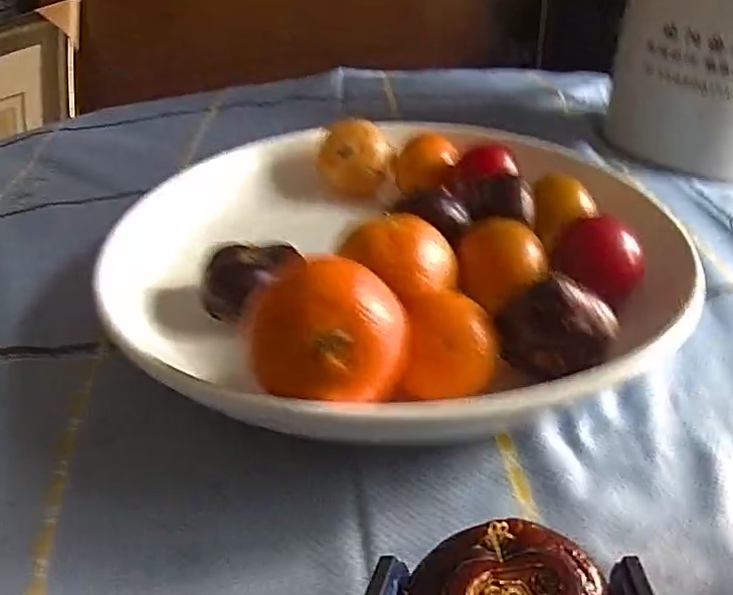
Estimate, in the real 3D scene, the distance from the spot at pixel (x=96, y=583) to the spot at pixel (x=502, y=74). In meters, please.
About 0.593 meters

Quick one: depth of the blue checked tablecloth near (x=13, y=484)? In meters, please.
About 0.193 meters

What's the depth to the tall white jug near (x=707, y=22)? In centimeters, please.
About 36.2 centimeters

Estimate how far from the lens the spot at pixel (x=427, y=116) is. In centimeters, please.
About 49.7 centimeters

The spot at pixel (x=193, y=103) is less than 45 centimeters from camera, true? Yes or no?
No

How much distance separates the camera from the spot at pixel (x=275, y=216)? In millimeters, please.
About 330 millimeters

